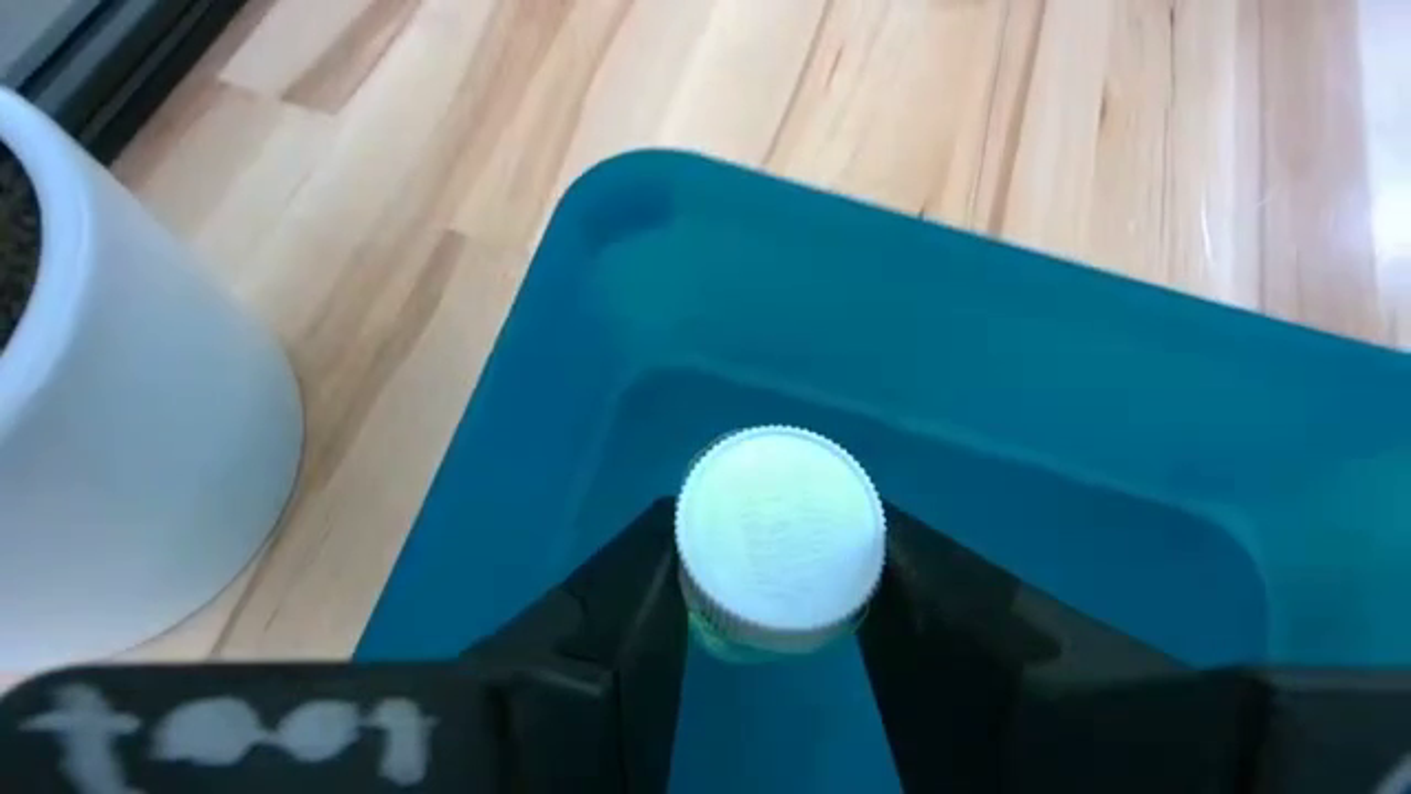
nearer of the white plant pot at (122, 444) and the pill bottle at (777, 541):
pill bottle
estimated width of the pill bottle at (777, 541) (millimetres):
26
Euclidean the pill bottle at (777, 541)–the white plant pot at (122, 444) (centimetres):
11.3
